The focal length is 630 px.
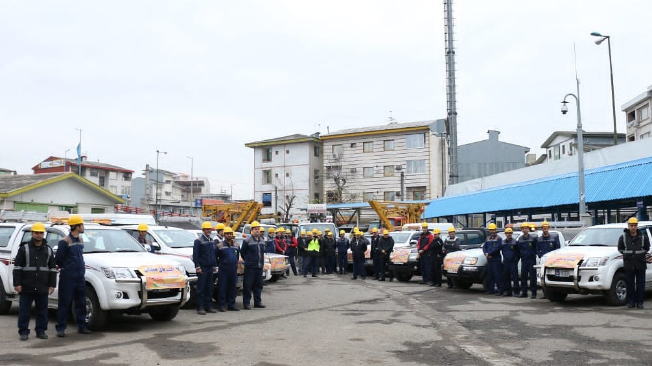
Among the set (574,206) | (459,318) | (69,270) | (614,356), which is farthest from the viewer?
(574,206)

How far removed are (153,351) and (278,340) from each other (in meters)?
1.77

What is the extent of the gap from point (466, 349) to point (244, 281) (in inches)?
233

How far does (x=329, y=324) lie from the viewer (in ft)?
35.4

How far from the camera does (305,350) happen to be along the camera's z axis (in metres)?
8.34

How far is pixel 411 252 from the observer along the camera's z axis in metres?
19.9

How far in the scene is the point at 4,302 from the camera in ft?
38.3

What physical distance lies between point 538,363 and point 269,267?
37.5 ft

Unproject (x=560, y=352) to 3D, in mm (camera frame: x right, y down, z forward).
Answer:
(3042, 2194, 8105)

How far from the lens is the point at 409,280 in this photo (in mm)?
20828

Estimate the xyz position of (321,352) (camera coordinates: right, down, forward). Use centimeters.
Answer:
(-6, 220, 821)

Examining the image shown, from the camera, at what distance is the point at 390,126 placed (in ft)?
202

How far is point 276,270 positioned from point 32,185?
2359 cm

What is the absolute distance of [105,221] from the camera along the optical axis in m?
15.7

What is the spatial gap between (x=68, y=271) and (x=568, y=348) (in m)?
7.26

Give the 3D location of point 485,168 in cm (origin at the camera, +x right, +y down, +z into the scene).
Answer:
(1778, -162, 6977)

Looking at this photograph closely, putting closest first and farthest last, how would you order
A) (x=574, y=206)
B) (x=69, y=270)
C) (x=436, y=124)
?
(x=69, y=270) < (x=574, y=206) < (x=436, y=124)

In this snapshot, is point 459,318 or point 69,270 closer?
point 69,270

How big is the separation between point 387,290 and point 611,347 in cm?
926

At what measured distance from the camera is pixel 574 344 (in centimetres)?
870

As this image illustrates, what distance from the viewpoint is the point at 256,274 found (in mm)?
13270

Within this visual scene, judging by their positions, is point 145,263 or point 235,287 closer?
point 145,263

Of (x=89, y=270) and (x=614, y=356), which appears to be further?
(x=89, y=270)
